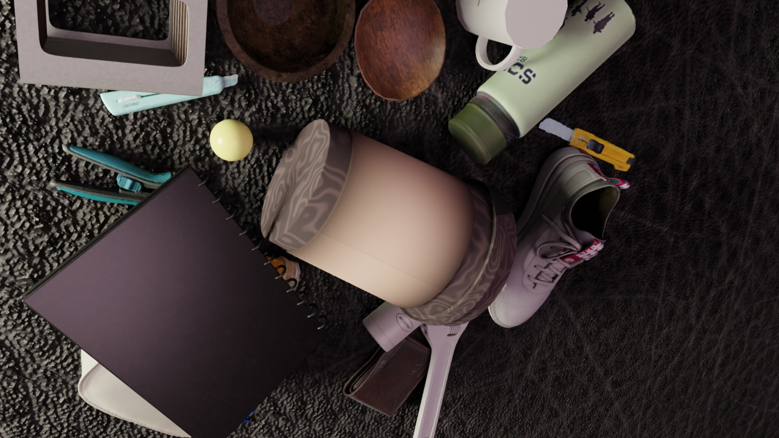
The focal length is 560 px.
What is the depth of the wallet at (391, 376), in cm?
78.8
